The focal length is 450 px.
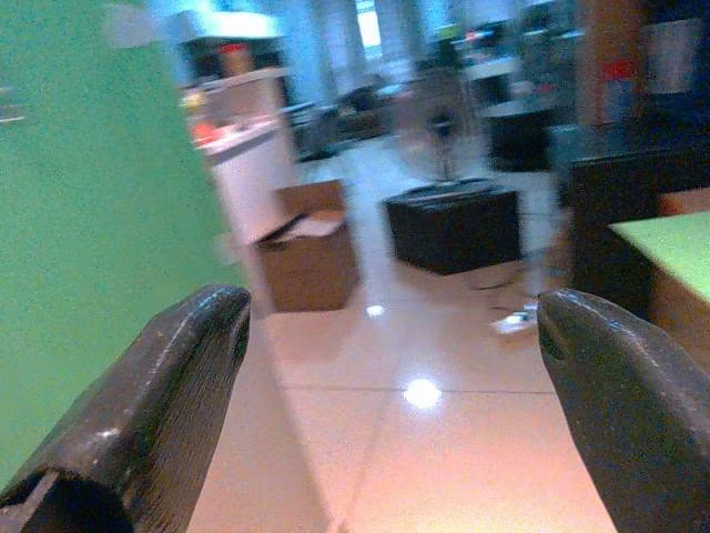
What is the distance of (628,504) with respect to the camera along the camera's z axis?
0.07 meters

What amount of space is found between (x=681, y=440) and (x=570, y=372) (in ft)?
0.09

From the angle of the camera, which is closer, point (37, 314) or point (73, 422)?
point (73, 422)

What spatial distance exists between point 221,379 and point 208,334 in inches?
0.46

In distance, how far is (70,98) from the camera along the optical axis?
398mm

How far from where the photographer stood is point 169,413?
63 mm

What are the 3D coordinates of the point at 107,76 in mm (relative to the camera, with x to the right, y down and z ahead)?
(-242, -184, 434)

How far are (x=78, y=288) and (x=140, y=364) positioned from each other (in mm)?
390

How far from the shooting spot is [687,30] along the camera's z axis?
1.04 meters

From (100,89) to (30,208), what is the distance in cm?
13.9

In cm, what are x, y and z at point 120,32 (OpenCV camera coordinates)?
(-24.0, -23.6, 45.4)

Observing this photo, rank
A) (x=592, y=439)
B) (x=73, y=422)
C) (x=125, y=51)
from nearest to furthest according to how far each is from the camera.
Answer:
(x=73, y=422) → (x=592, y=439) → (x=125, y=51)

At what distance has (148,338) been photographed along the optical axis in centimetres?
7.2

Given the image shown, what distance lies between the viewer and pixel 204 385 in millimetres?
75

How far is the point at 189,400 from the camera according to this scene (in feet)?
0.23

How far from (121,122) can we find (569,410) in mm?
483

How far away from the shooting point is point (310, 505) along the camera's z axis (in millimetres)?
764

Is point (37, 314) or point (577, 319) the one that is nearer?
point (577, 319)

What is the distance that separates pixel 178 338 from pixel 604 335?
2.79 inches

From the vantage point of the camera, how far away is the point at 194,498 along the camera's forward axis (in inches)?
3.01

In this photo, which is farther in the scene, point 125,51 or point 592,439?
point 125,51

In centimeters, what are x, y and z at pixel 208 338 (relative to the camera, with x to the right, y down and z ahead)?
(-2.5, 1.2, 7.6)

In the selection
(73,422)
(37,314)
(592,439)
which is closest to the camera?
(73,422)
